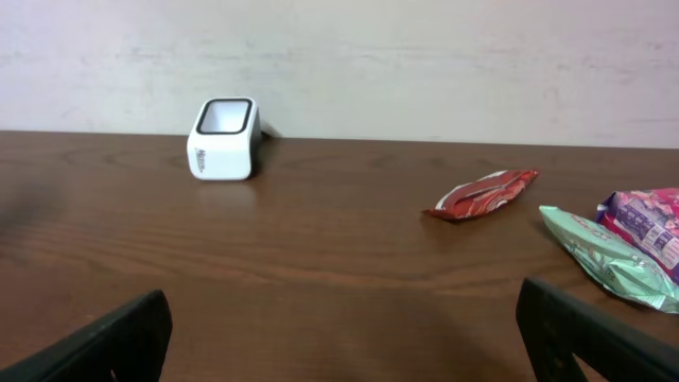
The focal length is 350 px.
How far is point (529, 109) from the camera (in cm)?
56.2
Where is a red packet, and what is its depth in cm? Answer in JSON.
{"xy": [480, 196], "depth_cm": 40.4}
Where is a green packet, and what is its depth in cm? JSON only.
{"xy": [621, 266], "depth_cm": 27.5}
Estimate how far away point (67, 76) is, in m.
0.608
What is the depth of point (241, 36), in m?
0.545
